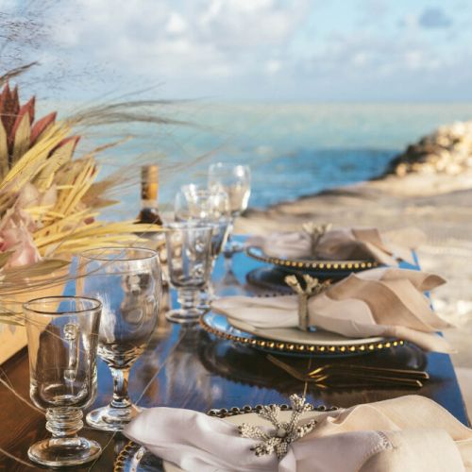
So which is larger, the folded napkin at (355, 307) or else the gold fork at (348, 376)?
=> The folded napkin.
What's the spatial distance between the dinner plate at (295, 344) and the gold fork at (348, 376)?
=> 0.1 metres.
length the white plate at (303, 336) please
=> 0.2 metres.
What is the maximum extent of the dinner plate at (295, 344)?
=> 0.3 metres.
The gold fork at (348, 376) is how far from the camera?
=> 1.7 metres.
